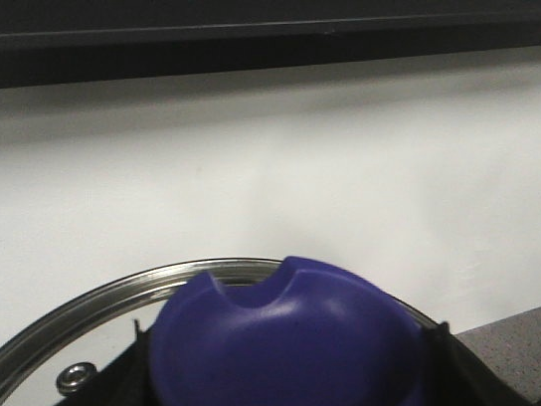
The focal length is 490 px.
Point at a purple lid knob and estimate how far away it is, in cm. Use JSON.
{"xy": [289, 375], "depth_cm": 10.2}
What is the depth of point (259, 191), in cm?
35.9
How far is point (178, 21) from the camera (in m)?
0.23
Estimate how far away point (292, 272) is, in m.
0.11
